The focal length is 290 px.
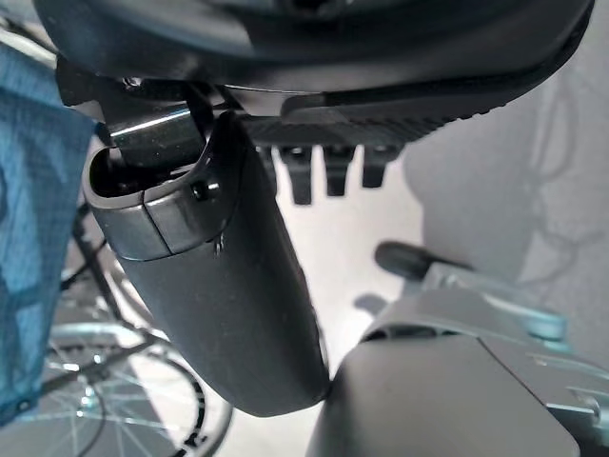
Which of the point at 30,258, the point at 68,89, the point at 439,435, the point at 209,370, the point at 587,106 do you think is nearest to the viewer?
the point at 68,89

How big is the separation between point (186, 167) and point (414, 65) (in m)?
0.046

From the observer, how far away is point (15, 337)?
0.368m

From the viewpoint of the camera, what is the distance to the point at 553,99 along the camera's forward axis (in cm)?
51.5

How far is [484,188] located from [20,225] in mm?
725

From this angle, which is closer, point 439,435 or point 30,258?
point 439,435

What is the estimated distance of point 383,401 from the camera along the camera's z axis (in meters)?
0.130

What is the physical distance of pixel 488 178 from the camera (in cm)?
54.9

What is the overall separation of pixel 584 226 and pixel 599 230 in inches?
1.01

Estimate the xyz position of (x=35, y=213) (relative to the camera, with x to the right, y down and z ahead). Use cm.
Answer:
(-33.2, -2.9, 35.3)

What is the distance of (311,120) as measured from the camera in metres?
0.067

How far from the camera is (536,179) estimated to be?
533 millimetres

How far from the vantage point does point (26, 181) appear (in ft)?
1.090

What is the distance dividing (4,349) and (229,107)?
49.7cm

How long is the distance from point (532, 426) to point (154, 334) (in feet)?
2.362

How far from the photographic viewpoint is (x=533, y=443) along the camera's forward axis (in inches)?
4.22

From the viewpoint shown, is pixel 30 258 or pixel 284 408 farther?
pixel 30 258

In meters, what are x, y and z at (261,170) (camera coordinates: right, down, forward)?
(-0.010, -0.016, 0.069)

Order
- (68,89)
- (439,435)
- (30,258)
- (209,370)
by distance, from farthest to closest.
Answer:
1. (30,258)
2. (439,435)
3. (209,370)
4. (68,89)

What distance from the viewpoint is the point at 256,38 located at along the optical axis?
4.3 cm

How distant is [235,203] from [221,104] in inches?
0.87

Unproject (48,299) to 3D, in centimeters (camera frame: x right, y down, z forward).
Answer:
(-36.3, 8.9, 40.4)
